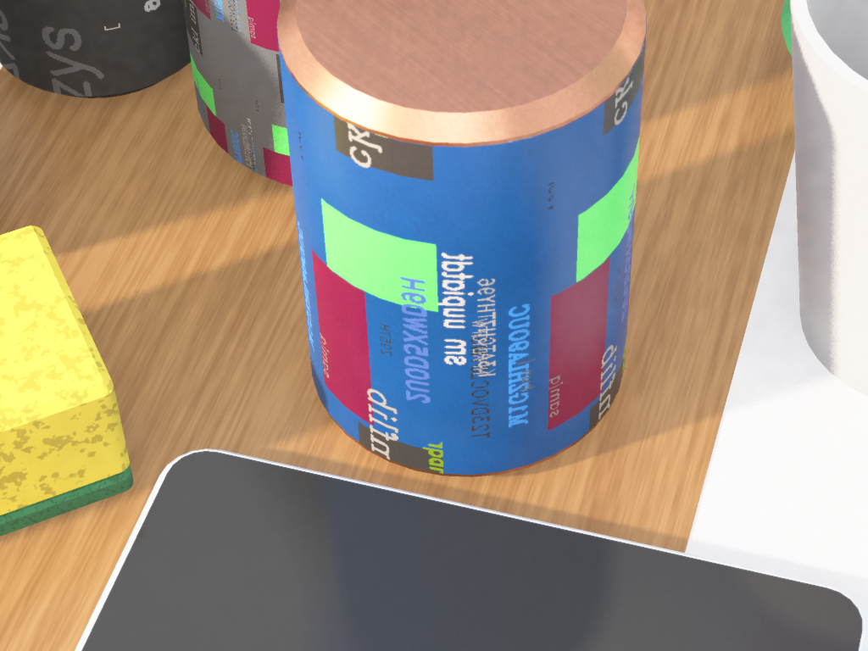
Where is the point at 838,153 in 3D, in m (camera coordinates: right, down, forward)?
(0.084, -0.036, 0.440)

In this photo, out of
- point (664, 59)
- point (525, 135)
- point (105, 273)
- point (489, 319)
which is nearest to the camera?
point (525, 135)

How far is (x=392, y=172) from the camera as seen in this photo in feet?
1.345

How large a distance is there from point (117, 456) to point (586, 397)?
10.5 centimetres

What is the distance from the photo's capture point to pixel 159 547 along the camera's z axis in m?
0.460

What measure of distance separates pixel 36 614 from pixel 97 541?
0.88 inches

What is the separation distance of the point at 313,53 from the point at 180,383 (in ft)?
0.385

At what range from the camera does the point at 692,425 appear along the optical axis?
1.607 ft

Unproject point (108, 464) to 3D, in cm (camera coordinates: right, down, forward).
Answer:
(-7.2, 3.1, 47.1)

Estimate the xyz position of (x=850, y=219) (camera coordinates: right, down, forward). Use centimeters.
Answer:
(8.9, -2.3, 45.2)

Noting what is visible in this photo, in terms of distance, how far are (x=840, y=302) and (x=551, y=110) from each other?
10.7 cm

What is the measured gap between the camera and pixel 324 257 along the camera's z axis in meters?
0.445

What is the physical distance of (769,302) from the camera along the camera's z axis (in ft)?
1.692

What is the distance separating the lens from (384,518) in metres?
0.464

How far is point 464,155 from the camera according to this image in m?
0.403

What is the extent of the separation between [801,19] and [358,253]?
0.336ft

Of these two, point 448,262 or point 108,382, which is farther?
point 108,382

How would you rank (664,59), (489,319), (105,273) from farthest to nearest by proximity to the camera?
(664,59), (105,273), (489,319)

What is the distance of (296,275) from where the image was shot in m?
0.525

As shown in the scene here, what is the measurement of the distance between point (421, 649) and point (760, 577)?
74 millimetres

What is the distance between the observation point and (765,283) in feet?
1.705

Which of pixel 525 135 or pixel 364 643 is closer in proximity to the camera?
pixel 525 135
